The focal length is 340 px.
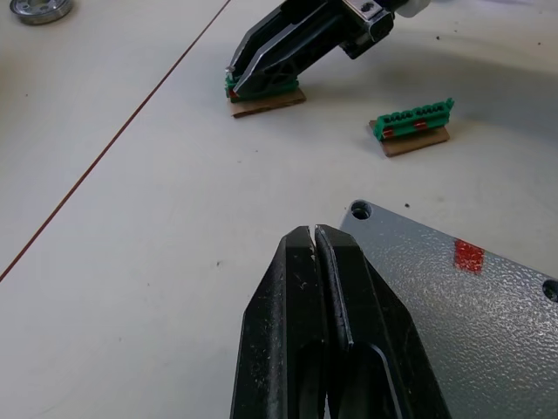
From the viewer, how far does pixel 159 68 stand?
0.251m

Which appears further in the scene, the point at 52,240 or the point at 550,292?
the point at 52,240

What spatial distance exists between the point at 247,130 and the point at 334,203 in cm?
7.4

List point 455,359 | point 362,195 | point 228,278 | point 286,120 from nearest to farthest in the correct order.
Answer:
point 455,359
point 228,278
point 362,195
point 286,120

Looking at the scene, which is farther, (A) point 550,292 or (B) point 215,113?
(B) point 215,113

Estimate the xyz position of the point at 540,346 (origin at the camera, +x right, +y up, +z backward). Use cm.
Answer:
(8.1, -4.3, -10.4)

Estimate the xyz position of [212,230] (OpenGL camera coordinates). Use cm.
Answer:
(-3.6, -1.2, -18.3)

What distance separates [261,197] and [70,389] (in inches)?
4.92

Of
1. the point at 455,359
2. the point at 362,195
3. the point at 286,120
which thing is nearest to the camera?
the point at 455,359

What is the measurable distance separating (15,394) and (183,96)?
18.7 centimetres

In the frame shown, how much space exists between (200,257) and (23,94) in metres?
0.188

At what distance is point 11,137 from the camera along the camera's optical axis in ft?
0.723

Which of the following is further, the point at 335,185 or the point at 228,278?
the point at 335,185

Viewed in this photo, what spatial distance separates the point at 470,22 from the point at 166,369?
326mm

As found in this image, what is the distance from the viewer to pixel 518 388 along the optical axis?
9.7 centimetres

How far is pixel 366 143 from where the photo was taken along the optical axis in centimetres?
21.2

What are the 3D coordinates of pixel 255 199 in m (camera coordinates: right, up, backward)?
(-0.014, 0.005, -0.193)

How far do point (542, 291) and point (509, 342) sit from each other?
0.077ft

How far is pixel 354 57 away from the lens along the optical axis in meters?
0.219

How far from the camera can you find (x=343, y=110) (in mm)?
226

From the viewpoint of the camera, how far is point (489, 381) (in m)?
0.099

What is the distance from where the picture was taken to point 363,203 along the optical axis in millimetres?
129

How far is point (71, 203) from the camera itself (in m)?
0.193
